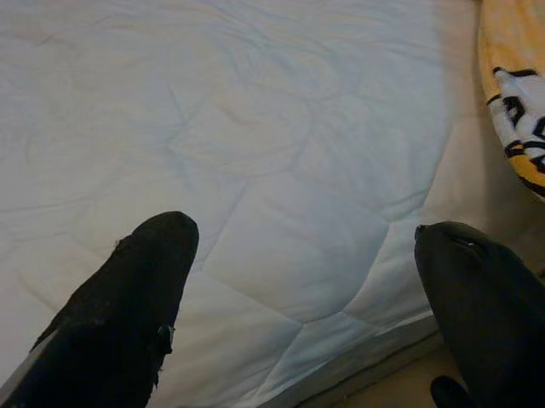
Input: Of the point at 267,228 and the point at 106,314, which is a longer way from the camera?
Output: the point at 267,228
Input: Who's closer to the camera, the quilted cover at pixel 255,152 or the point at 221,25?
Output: the quilted cover at pixel 255,152
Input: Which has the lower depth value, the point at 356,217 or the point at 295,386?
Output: the point at 356,217
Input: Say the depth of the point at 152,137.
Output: 12.9 inches
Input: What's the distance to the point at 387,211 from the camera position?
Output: 11.2 inches
